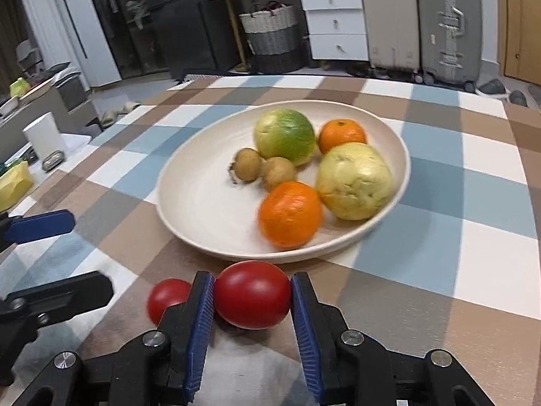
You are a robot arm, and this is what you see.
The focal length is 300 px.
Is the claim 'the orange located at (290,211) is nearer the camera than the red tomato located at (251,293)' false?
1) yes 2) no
1
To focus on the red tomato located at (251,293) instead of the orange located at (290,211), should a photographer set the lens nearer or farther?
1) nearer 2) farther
1
